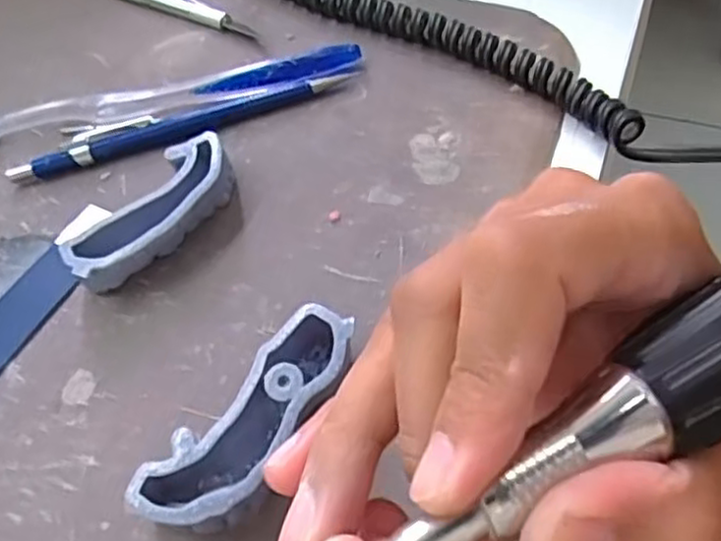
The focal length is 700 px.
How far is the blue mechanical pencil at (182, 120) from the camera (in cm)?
28.5
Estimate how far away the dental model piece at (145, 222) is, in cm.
24.8
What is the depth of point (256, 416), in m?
0.19
